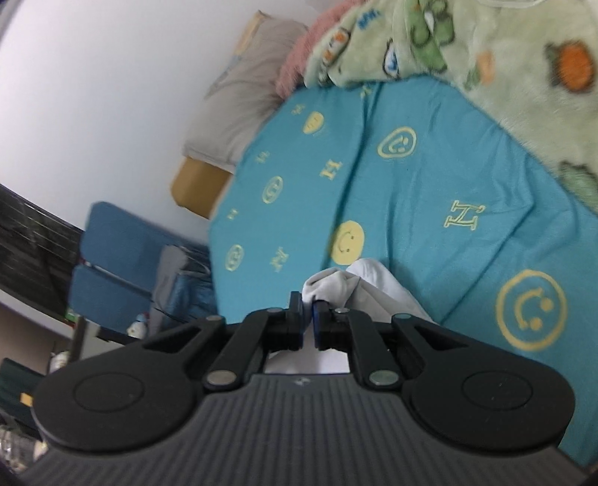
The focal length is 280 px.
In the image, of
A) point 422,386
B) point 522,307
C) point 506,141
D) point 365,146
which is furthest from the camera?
point 365,146

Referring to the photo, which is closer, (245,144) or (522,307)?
(522,307)

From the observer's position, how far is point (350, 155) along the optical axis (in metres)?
0.49

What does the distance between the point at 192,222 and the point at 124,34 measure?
3.281 ft

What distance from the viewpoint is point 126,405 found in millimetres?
40

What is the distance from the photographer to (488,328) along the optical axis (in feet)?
0.67

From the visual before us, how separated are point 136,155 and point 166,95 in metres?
0.31

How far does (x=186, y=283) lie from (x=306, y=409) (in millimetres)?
1091

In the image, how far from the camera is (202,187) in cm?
110.1

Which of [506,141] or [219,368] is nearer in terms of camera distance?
[219,368]

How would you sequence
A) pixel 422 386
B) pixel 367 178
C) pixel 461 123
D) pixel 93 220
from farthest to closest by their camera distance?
pixel 93 220, pixel 367 178, pixel 461 123, pixel 422 386

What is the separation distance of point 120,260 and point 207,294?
1.978 ft

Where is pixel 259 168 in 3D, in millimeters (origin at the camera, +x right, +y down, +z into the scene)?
(-132, -190, 820)

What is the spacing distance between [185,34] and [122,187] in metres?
0.77

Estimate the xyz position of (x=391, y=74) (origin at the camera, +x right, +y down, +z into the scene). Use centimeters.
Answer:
(17.5, -31.2, 47.0)

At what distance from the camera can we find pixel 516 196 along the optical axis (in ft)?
0.80

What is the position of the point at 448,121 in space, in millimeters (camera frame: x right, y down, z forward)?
(218, -165, 355)

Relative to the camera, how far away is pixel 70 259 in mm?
1233

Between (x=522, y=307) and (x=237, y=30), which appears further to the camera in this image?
(x=237, y=30)

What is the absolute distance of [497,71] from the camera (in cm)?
22.4

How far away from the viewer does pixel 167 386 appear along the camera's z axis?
49mm

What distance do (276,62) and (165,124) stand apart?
56.0cm

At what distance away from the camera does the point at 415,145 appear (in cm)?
40.0
